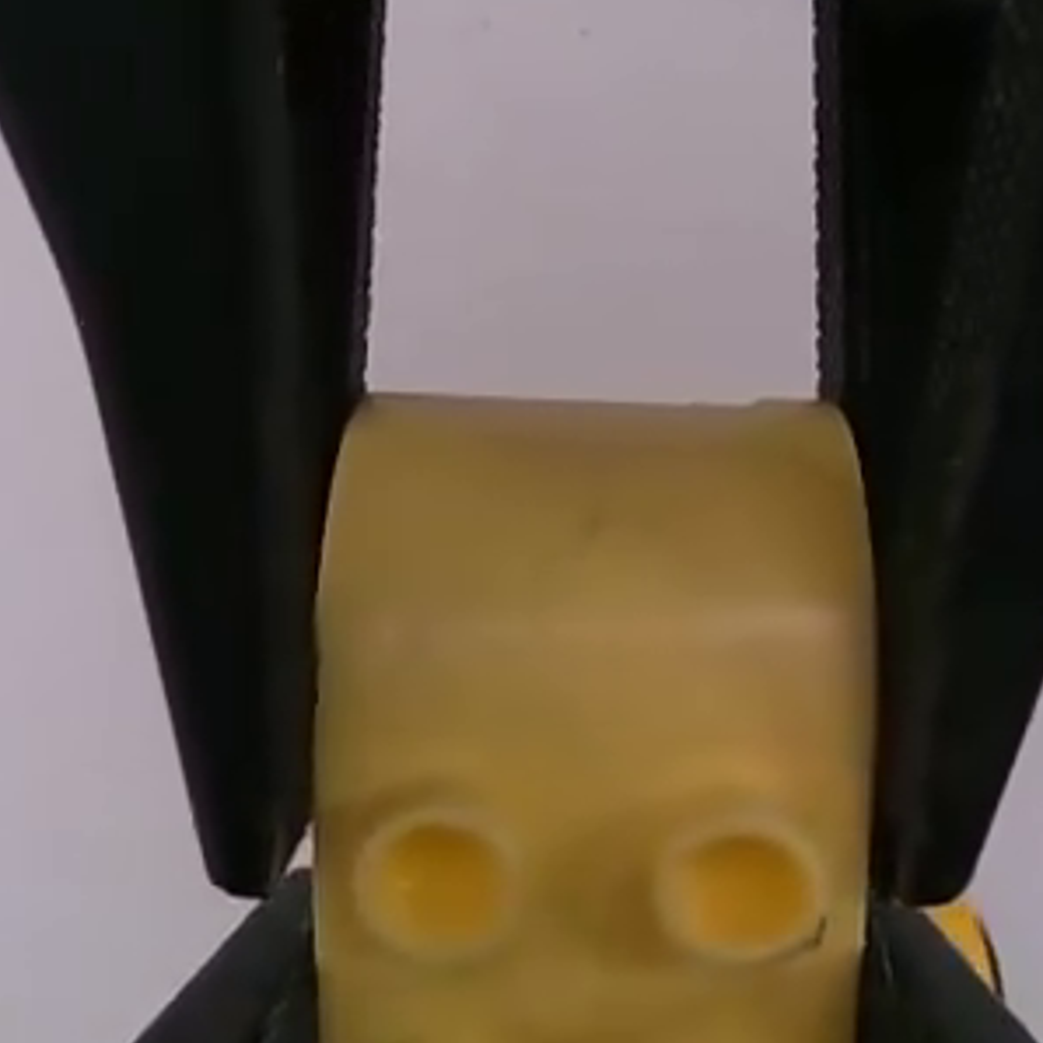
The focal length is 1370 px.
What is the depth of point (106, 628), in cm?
34.3
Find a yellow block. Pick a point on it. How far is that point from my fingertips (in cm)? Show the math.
Where the fingertips would meet: at (565, 946), depth ~ 9.5 cm
Yellow block: at (596, 792), depth ~ 7.7 cm
Ahead = object depth - fingertip depth = 7.7 - 9.5 = -1.8 cm
Right of the fingertips ~ 0.2 cm
Down from the fingertips ~ -1.5 cm
Straight-line distance = sqrt(ahead**2 + right**2 + down**2) = sqrt((-1.8)**2 + 0.2**2 + (-1.5)**2) = 2.4 cm
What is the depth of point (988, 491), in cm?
6.6
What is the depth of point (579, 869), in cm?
7.7
